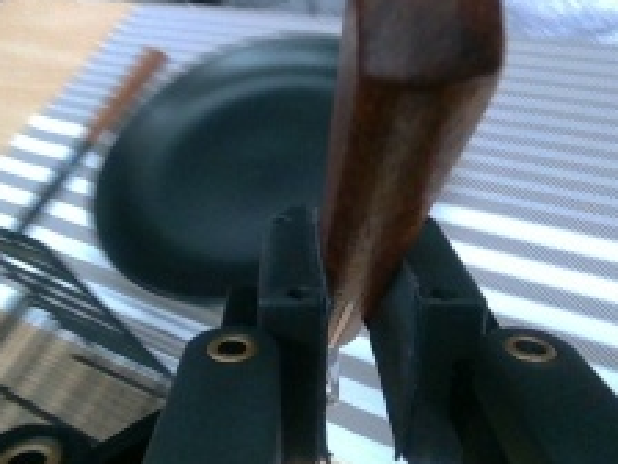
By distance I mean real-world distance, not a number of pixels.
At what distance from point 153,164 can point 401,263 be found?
1.063 ft

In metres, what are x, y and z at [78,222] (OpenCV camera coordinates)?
(-0.152, -0.006, 0.389)

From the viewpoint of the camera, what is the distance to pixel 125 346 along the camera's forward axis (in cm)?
30.9

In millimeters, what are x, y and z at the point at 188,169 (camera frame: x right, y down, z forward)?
(-77, -40, 381)

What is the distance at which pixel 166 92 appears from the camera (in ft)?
1.33

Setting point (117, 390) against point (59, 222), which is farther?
point (59, 222)

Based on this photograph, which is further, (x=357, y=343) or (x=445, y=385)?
(x=357, y=343)

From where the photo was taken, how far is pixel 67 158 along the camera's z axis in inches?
16.91

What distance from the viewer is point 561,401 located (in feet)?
0.21

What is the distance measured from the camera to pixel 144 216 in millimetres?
359

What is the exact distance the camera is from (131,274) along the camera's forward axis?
1.045 feet

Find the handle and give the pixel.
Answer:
(412, 75)

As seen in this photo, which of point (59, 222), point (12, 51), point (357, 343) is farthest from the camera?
point (12, 51)

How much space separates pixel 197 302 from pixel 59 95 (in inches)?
10.78

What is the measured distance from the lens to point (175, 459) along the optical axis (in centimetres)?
5.5

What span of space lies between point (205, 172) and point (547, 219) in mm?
201

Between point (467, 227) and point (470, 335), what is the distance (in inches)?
9.97

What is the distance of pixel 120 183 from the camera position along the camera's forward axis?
0.37m
